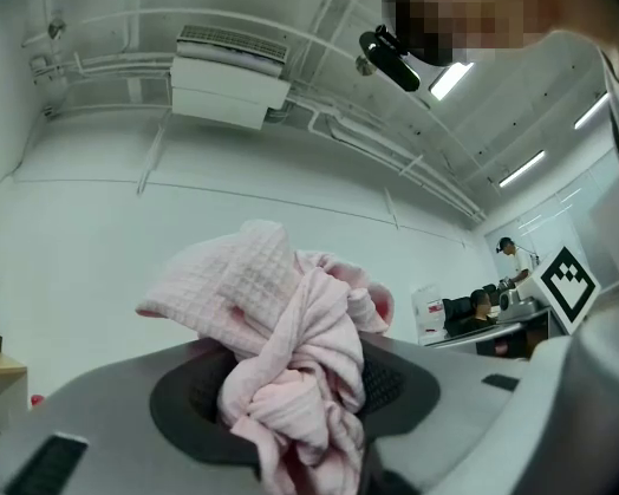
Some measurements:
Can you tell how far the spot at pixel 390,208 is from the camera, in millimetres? About 2400 millimetres
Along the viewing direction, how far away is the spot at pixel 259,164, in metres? About 1.676 metres
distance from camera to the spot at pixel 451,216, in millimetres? About 3723 millimetres
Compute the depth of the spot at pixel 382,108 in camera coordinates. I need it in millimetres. About 2247 millimetres
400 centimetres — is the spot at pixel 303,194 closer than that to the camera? Yep
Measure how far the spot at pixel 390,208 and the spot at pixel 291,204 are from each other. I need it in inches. About 60.9 inches
